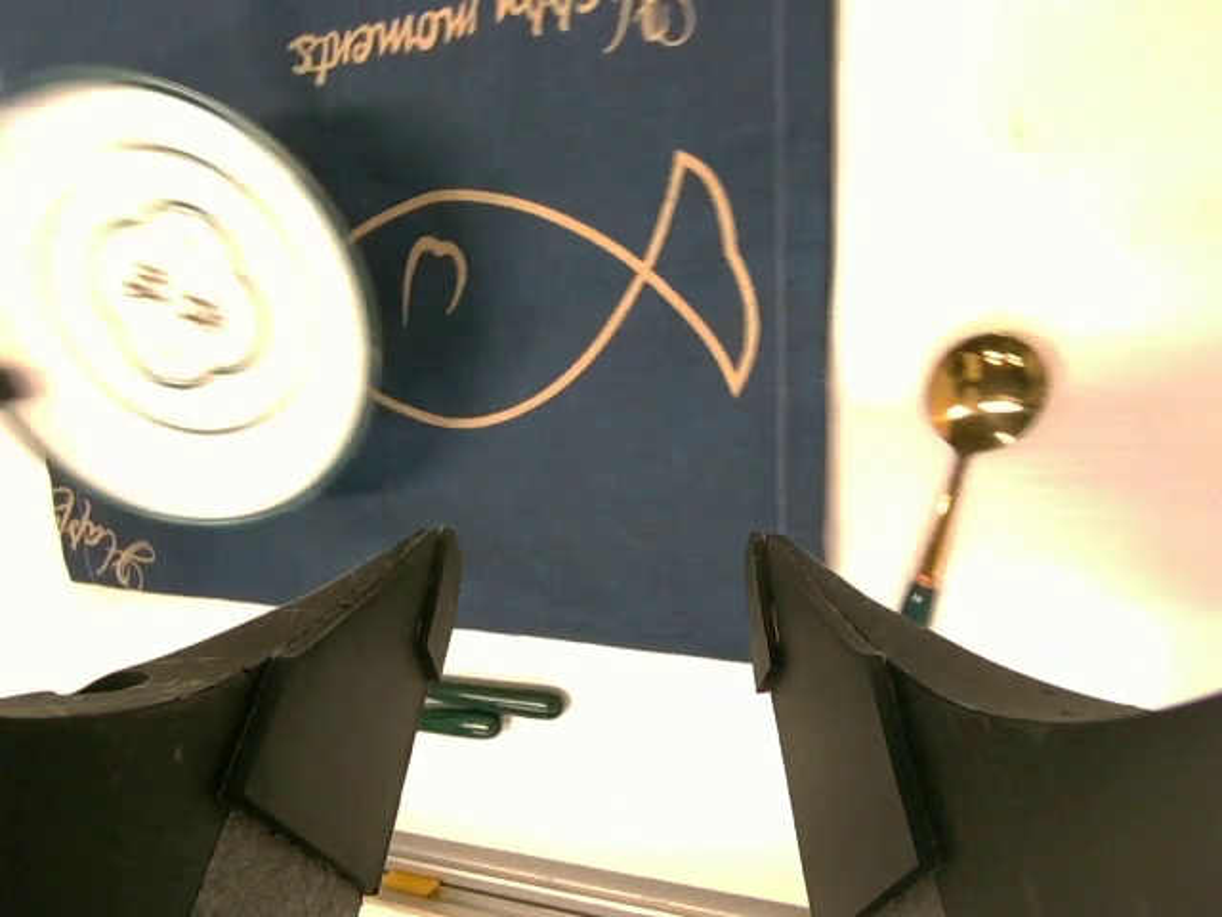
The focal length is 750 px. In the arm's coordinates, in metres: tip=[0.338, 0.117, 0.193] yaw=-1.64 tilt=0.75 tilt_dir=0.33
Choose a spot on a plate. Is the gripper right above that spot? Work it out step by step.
Plate: at (188, 314)
Where the gripper would land: (760, 426)
Gap right in the picture ~ -0.224 m
Gap up in the picture ~ 0.046 m
Picture right, in the arm's axes = (cos(yaw), sin(yaw)) = (cos(-1.64), sin(-1.64)) = (-0.069, -0.998)
Picture up, in the arm's axes = (-sin(yaw), cos(yaw)) = (0.998, -0.069)
Move = gap right * picture right + gap up * picture up = -0.224 * (-0.069, -0.998) + 0.046 * (0.998, -0.069) = (0.061, 0.220) m
New position = tip + move = (0.338, 0.117) + (0.061, 0.220) = (0.399, 0.337) m
Length of the move = sqrt(0.061**2 + 0.220**2) = 0.228 m
Lined up (within 0.02 m)? 0.228 >= 0.02, so no
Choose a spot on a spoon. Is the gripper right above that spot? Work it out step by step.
Spoon: at (990, 381)
Where the gripper would land: (760, 426)
Gap right in the picture ~ 0.085 m
Gap up in the picture ~ 0.022 m
Picture right, in the arm's axes = (cos(yaw), sin(yaw)) = (cos(-1.64), sin(-1.64)) = (-0.069, -0.998)
Picture up, in the arm's axes = (-sin(yaw), cos(yaw)) = (0.998, -0.069)
Move = gap right * picture right + gap up * picture up = 0.085 * (-0.069, -0.998) + 0.022 * (0.998, -0.069) = (0.016, -0.086) m
New position = tip + move = (0.338, 0.117) + (0.016, -0.086) = (0.354, 0.031) m
Length of the move = sqrt(0.016**2 + (-0.086)**2) = 0.087 m
Lined up (within 0.02 m)? 0.087 >= 0.02, so no
